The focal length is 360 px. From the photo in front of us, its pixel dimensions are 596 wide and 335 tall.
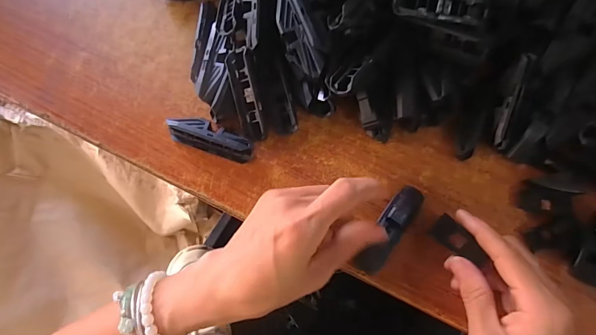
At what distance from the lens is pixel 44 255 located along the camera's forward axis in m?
0.779

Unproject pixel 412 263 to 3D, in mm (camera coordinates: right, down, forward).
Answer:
(88, 74, 278)

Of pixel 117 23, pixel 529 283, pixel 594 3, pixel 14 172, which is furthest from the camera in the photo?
pixel 14 172

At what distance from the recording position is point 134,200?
763 millimetres

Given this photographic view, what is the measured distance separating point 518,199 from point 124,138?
12.82 inches

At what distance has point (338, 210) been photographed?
0.212 m

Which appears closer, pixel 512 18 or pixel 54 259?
pixel 512 18

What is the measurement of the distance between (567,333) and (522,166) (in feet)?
0.449

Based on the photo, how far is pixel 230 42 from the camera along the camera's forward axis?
0.998 ft

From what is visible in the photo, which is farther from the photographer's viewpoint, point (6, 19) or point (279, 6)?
point (6, 19)

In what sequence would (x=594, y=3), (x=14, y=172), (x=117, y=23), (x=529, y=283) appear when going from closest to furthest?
1. (x=529, y=283)
2. (x=594, y=3)
3. (x=117, y=23)
4. (x=14, y=172)

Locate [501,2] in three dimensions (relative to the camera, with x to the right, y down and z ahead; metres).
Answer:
(0.150, -0.122, 0.267)

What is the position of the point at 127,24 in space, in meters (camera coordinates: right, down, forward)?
(-0.156, -0.131, 0.332)

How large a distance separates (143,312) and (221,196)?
0.098m

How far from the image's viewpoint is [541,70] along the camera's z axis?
276mm

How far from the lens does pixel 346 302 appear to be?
68.3cm

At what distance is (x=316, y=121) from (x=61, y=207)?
72.7cm

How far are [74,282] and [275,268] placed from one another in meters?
0.758

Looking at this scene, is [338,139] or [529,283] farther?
[338,139]

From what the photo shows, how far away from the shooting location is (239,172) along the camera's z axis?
11.70 inches

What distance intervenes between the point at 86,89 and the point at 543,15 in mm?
370

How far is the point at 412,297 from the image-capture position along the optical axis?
0.274 meters

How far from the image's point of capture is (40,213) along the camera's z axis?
775 millimetres
